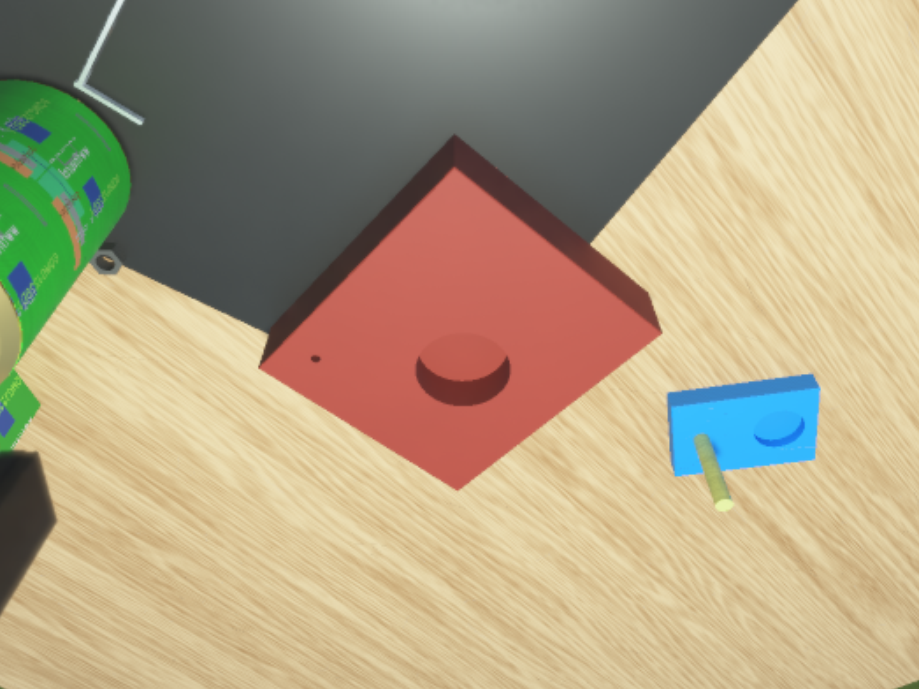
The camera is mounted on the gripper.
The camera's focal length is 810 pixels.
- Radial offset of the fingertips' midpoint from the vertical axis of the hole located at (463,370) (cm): 16
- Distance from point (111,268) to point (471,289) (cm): 16
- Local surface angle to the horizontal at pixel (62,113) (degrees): 90
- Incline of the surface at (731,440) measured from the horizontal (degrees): 0
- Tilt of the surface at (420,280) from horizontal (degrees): 0
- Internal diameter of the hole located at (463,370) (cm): 4
